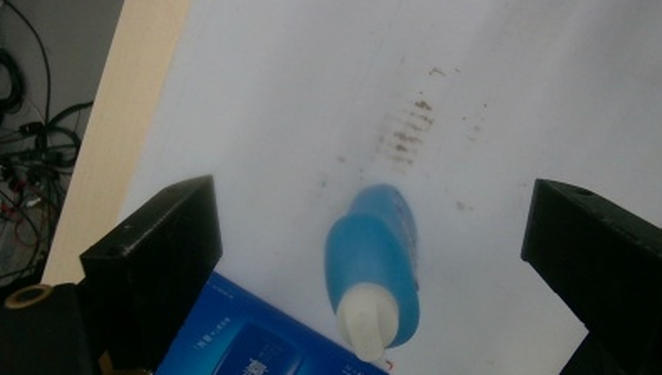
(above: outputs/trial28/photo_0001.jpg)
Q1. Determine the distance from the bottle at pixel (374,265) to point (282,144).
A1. 21.1 centimeters

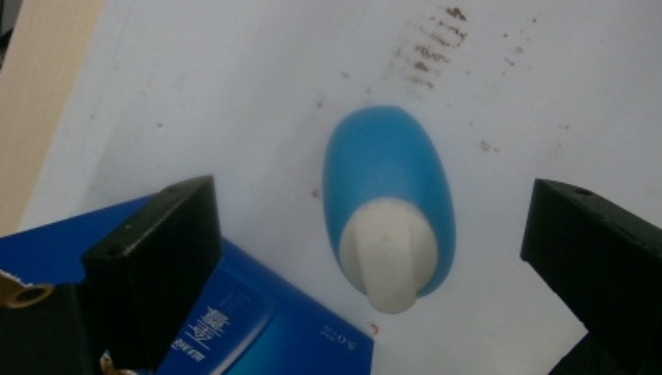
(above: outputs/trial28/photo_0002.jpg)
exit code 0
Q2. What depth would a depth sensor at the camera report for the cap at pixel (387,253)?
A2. 11.4 centimeters

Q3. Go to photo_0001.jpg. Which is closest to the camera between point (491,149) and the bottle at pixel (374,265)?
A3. the bottle at pixel (374,265)

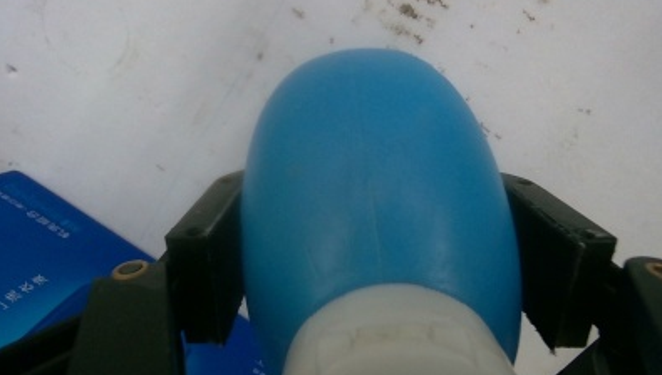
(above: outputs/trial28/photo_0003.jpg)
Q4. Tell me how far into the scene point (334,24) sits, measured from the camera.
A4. 20.1 centimeters

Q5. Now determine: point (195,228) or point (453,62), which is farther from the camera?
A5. point (453,62)

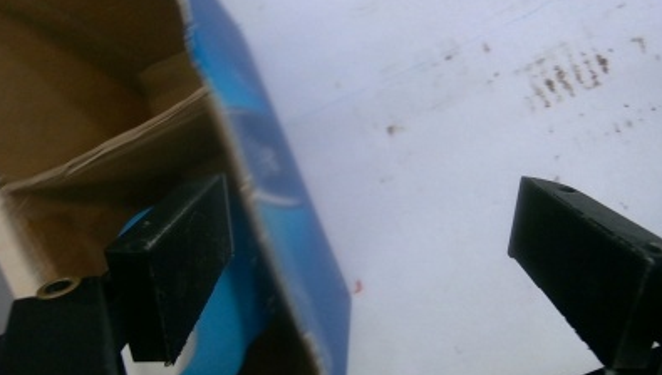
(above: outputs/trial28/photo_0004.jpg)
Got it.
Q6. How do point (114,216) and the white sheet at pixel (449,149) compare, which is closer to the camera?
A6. point (114,216)

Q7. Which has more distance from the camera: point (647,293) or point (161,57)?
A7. point (161,57)

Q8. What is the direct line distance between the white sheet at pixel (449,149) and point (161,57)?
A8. 25.2 centimeters

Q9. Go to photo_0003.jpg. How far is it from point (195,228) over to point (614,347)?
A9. 8.3 centimeters

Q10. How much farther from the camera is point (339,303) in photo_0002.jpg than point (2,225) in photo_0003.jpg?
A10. 13.9 centimeters

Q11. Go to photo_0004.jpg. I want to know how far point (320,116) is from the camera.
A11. 30.7 centimeters

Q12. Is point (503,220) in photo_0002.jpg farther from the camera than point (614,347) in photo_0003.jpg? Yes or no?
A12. yes

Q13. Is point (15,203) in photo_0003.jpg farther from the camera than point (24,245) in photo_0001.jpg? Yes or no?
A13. no

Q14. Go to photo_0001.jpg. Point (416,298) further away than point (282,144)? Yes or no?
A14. no

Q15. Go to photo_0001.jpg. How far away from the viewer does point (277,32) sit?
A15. 36.7 centimeters

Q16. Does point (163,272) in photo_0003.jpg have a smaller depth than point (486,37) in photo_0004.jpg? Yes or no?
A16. yes

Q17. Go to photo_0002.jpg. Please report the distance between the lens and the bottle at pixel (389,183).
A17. 13.6 centimeters

